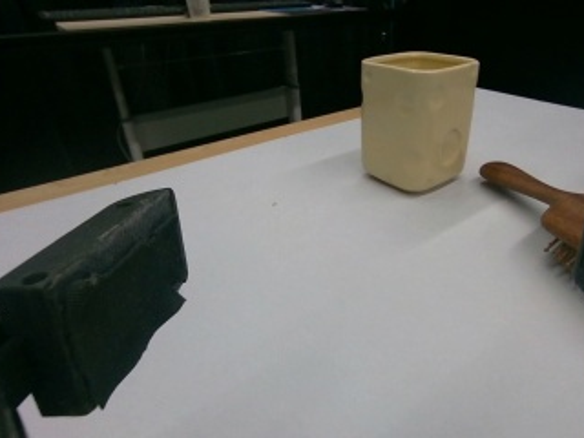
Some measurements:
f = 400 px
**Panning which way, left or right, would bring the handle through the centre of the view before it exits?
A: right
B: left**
A

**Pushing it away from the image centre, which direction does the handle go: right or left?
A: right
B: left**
A

